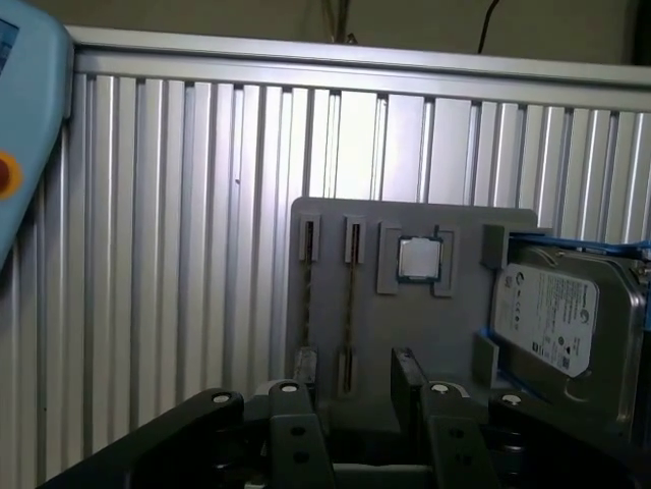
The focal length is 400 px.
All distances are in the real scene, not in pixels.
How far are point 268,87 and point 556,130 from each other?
9.60 inches

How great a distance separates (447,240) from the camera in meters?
0.32

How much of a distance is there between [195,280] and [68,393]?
15.1 cm

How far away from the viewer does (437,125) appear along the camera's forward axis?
0.33 metres

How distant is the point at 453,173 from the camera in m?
0.34

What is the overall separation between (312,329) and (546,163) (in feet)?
0.79

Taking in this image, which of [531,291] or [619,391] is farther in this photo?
[531,291]

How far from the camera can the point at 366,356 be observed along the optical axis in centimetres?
33.9

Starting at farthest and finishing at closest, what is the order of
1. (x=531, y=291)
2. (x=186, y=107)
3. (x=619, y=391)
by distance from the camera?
(x=186, y=107) → (x=531, y=291) → (x=619, y=391)

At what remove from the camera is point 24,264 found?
0.34 m

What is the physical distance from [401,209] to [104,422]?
31.6cm

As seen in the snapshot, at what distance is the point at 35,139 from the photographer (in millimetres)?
296

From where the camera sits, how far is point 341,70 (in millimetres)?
328

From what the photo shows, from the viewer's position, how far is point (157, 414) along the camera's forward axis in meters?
0.35

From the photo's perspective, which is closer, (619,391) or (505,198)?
(619,391)

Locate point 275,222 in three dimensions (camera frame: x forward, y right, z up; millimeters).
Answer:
(337, -43, 22)

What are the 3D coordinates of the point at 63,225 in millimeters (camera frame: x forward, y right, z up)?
(335, -221, 20)
